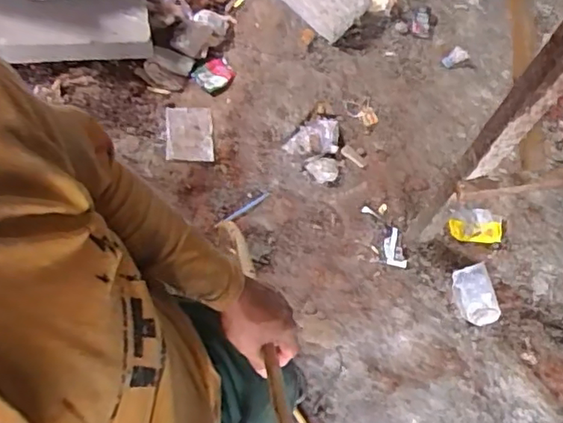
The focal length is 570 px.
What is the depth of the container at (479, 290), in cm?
141.9
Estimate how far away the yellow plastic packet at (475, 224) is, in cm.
151.6
